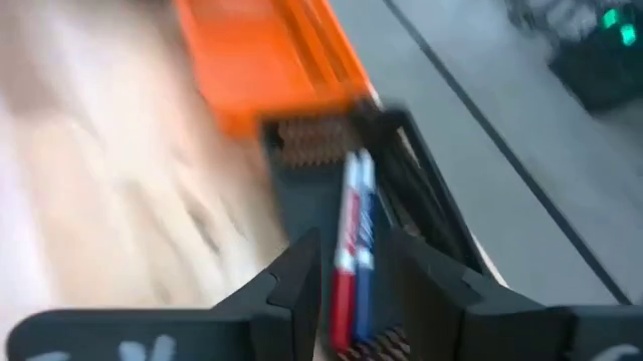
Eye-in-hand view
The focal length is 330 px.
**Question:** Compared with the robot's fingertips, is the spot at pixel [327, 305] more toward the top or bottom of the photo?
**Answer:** Bottom.

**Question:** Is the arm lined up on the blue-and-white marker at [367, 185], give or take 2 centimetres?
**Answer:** No.

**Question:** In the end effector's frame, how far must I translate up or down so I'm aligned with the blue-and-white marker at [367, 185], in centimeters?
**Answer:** down by 3.4

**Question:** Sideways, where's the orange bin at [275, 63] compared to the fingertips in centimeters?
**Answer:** left by 5.2

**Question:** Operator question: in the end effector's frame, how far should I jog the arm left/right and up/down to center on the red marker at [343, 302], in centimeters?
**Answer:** right by 0.2 / down by 8.7

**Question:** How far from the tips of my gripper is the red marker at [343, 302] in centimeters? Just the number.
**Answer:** 11.2

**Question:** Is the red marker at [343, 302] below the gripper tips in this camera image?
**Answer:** Yes.

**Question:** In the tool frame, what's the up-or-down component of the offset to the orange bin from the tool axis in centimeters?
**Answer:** up by 5.3

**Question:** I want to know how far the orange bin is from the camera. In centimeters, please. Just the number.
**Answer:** 28.2

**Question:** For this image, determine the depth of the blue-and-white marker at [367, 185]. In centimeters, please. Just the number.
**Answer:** 25.0

